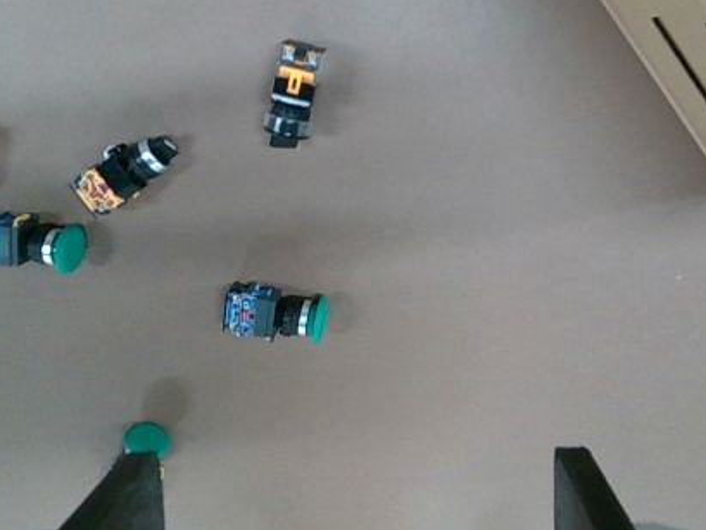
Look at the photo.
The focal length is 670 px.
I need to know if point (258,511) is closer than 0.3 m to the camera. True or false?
False

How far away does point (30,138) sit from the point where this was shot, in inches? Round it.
21 in

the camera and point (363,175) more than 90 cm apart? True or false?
False

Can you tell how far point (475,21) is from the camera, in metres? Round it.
0.47 m

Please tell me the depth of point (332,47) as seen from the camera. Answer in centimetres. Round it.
48 cm

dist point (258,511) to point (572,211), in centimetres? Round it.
39 cm

